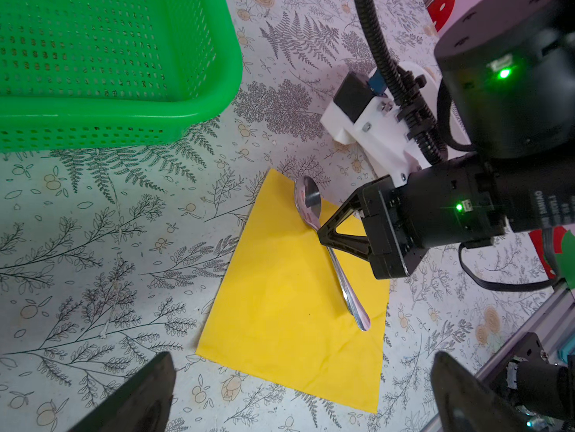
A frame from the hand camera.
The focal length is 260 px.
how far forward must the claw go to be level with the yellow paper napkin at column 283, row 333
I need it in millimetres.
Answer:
128 mm.
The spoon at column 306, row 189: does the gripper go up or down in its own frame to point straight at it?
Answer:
Down.
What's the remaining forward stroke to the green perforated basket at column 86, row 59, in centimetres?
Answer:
22.9 cm.
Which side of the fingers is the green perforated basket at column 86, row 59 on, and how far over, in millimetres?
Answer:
Left by 207 mm.
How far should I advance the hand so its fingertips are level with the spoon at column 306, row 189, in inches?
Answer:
8.9 in.
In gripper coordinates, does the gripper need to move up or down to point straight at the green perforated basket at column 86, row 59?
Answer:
Up.
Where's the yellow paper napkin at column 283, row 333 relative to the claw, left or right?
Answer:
Left.
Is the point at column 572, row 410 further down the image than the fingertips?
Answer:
Yes.
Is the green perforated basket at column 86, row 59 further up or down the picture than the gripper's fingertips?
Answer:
Up.
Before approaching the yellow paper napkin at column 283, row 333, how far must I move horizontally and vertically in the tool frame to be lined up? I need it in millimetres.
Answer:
Left by 20 mm; down by 132 mm.
